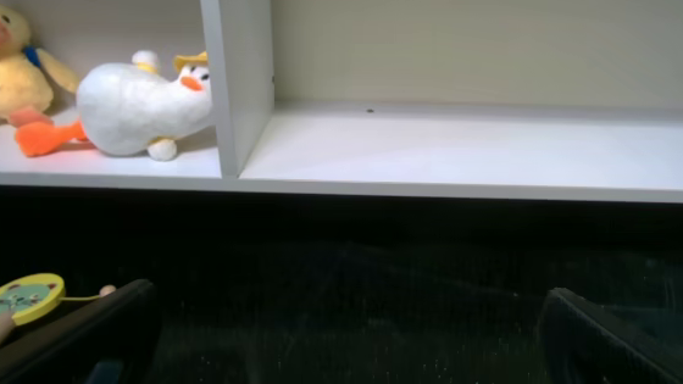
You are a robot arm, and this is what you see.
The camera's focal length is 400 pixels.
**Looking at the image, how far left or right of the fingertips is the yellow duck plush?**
left: 32.4 cm

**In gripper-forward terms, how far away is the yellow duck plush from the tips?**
28.1 cm

